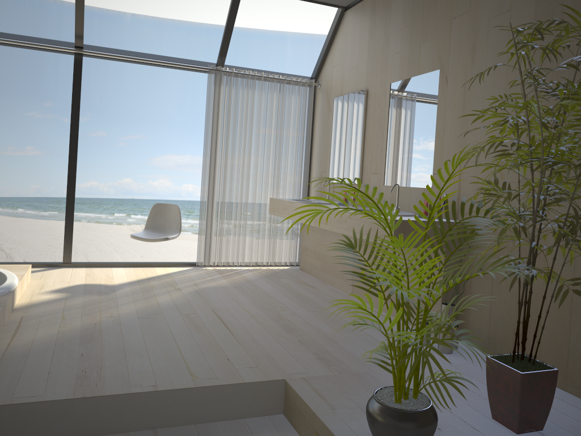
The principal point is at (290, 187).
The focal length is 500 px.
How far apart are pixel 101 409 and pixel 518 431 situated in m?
1.75

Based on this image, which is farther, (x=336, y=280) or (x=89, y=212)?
(x=89, y=212)

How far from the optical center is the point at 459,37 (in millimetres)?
3445

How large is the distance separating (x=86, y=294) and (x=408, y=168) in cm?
267

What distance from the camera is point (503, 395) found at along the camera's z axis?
2.10m

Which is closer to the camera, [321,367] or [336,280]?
[321,367]

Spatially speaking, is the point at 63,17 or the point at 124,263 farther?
the point at 63,17

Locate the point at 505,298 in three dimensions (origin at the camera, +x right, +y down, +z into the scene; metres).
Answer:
(1.26, 0.65, 2.95)

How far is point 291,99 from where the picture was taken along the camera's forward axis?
547 centimetres

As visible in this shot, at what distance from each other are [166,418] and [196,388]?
0.18 meters

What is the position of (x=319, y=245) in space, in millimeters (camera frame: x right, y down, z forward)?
(295, 582, 5067)

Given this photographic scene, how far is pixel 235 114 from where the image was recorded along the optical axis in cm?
528

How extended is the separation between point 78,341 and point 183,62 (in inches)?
125

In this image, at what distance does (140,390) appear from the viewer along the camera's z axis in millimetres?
2239

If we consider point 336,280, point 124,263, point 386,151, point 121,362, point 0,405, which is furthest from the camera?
point 124,263

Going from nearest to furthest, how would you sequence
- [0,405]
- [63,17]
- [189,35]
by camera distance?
[0,405]
[63,17]
[189,35]

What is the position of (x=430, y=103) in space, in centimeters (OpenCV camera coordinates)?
(104, -63, 372)

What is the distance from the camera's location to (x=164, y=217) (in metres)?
4.87

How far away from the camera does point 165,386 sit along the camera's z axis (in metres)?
2.30

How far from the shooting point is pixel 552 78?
272cm

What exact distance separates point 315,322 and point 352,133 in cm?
198

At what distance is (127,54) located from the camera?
497 centimetres

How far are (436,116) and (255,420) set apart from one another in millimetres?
2385
